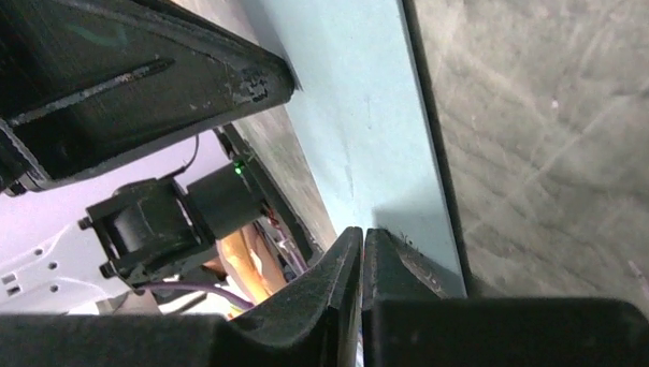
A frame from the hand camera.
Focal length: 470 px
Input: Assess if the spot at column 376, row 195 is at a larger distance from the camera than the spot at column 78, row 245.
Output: no
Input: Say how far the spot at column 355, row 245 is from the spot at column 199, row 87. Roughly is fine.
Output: roughly 7 centimetres
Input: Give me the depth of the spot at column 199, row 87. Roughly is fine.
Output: Close to 15 centimetres.
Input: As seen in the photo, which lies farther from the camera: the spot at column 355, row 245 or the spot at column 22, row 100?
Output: I think the spot at column 22, row 100.
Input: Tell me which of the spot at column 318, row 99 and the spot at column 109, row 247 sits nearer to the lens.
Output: The spot at column 318, row 99 is nearer.
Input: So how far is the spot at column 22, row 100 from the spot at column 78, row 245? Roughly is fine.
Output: roughly 29 centimetres
